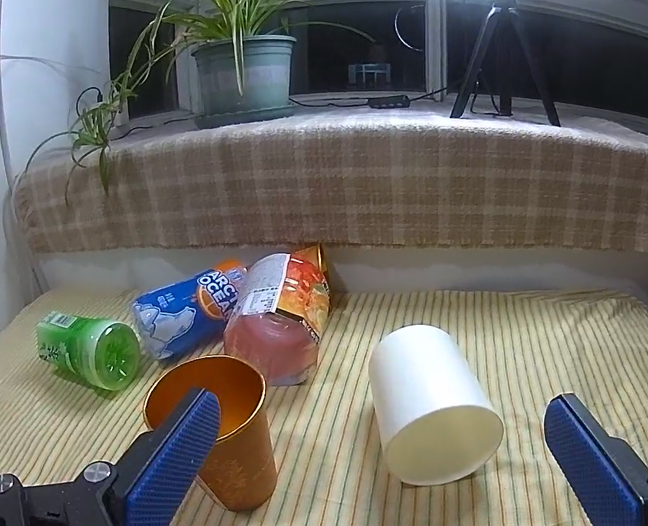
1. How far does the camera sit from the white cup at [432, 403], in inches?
Its depth is about 8.1 in.
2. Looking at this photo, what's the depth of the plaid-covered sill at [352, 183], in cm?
The depth is 41.1 cm.
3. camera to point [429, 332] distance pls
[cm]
It's 27.7 cm away.
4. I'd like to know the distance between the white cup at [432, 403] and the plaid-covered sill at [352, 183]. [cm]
roughly 26.4 cm
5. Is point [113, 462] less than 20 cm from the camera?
Nope.
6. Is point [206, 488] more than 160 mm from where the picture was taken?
Yep.
